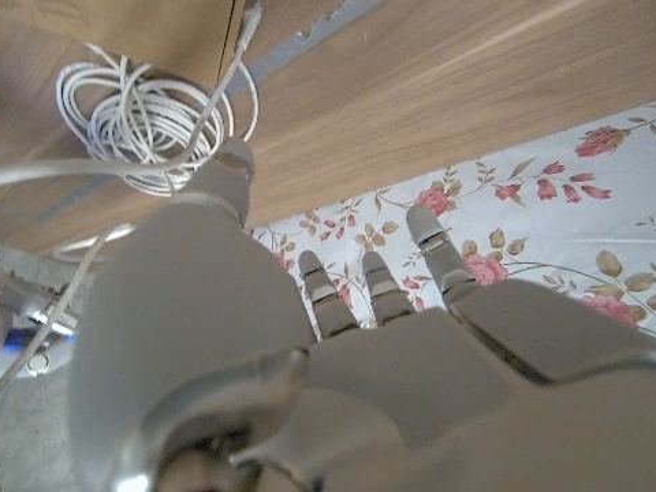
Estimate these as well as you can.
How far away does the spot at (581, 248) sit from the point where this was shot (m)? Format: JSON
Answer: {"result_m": 0.37}
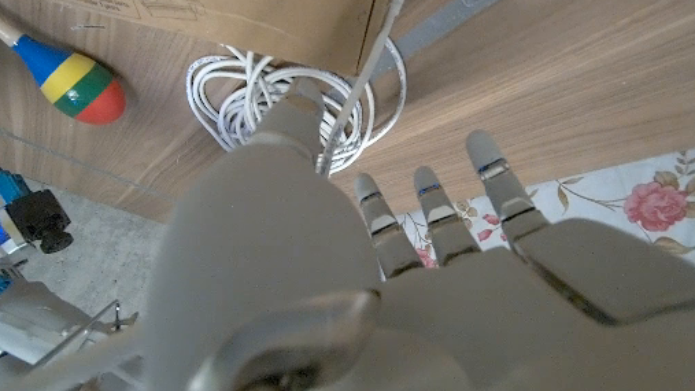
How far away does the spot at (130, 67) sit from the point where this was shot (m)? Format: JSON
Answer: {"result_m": 0.33}
